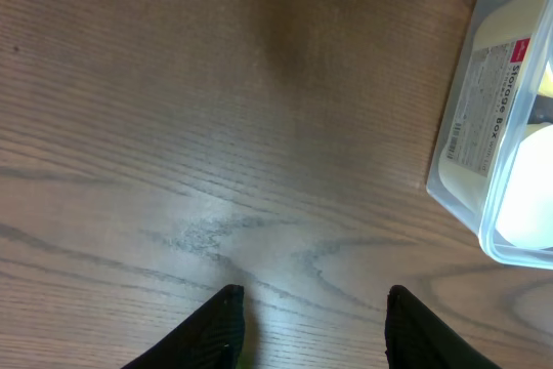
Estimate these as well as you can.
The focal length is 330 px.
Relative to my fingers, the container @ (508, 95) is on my right.
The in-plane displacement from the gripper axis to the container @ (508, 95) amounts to 11cm right and 4cm up.
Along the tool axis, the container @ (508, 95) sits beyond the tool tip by 12cm.
